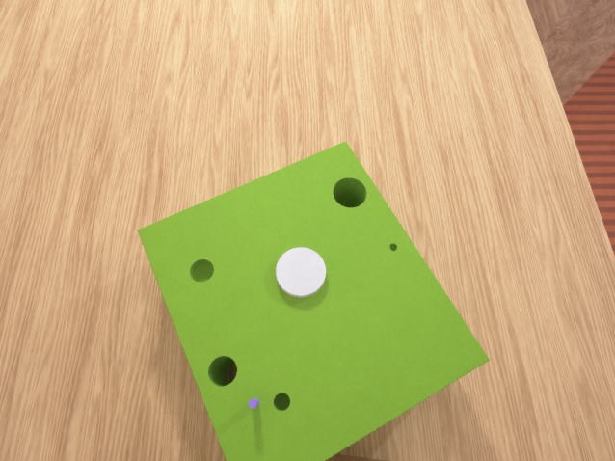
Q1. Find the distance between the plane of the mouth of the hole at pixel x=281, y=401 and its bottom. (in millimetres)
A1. 15

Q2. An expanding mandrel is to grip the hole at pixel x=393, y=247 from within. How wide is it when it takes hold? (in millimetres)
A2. 6

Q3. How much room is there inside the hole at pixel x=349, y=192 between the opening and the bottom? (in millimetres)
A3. 49

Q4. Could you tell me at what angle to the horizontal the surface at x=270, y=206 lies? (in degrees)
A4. 0

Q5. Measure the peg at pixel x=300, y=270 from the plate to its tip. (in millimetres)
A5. 7

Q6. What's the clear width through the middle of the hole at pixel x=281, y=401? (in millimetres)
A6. 12

